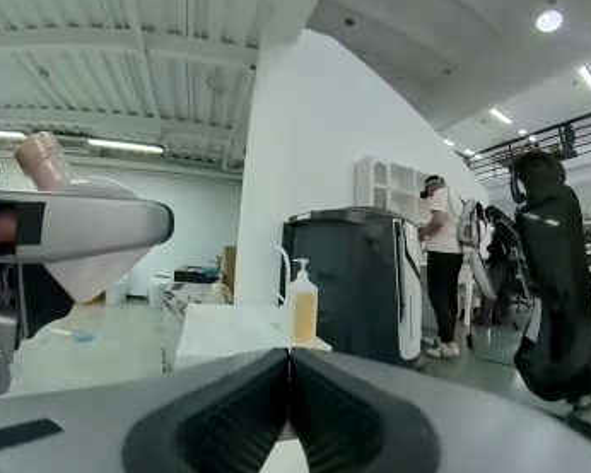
Q1. which is deeper pixel <62, 82> or pixel <373, 313>
A1. pixel <62, 82>

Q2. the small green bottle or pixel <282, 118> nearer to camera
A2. This photo doesn't show any small green bottle.

Q3. does the camera sit more than 2 m from pixel <146, 190>
Answer yes or no.
A3. yes

Q4. Next: depth of pixel <321, 214> minus depth of the bottle @ <91, 272>. A rough figure will do.
A4. roughly 1.1 m

